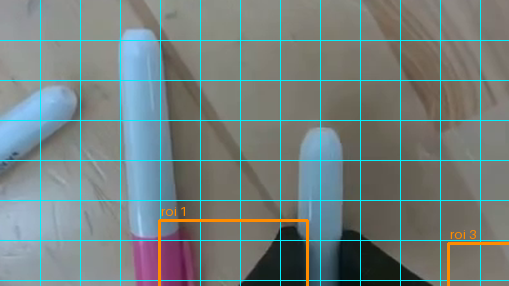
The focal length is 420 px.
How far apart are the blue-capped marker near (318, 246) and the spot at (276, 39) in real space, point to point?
Roughly 4.2 cm.
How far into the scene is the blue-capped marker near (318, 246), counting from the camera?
Roughly 8.5 cm.
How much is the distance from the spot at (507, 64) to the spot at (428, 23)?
Roughly 1.7 cm.
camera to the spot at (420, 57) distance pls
Roughly 7.9 cm.
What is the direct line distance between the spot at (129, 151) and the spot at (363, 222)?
Roughly 5.1 cm.
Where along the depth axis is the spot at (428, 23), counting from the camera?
Roughly 7.8 cm.
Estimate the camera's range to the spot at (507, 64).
Roughly 7.7 cm.
